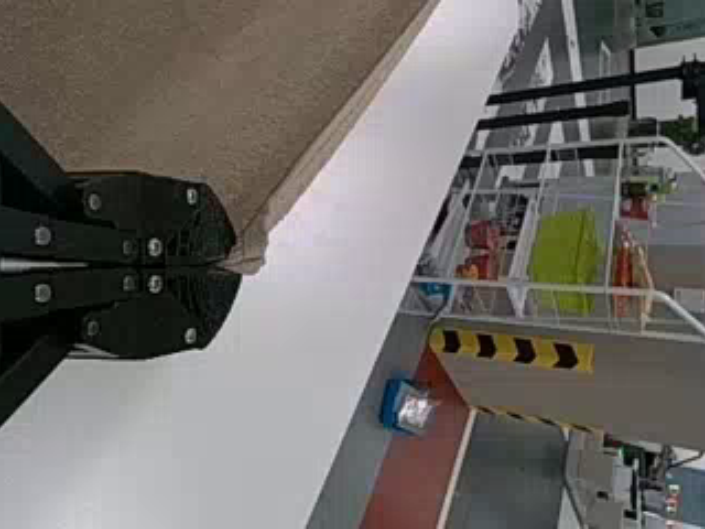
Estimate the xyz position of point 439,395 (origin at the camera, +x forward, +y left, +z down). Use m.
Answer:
(2.685, -0.498, 0.745)

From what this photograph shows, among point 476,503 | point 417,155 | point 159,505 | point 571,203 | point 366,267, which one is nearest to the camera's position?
point 159,505

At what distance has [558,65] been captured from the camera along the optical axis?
4847mm

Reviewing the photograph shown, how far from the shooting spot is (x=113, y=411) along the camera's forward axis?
0.33 m

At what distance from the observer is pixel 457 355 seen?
8.011 feet

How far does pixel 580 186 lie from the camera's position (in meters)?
2.10

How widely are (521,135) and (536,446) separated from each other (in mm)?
2906

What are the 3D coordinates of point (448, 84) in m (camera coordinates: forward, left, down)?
(0.709, -0.145, -0.271)

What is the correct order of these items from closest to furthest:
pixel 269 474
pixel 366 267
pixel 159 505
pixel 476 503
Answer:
1. pixel 159 505
2. pixel 269 474
3. pixel 366 267
4. pixel 476 503

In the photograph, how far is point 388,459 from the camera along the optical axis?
2.29 meters

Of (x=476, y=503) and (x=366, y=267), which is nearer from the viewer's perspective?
(x=366, y=267)

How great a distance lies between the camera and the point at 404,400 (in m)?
2.10

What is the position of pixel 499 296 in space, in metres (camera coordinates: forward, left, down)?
(2.184, -0.687, 0.150)

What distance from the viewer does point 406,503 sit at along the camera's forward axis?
2.44 m

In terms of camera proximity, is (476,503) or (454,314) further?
(476,503)

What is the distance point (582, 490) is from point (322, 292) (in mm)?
7360

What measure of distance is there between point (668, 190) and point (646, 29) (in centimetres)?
943.4

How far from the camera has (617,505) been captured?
683.6 centimetres

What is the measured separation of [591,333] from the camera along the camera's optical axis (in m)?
2.03

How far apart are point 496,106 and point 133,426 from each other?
3.36m

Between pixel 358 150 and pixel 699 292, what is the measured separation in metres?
2.10

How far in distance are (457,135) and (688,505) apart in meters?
11.06

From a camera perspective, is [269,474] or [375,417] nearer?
[269,474]
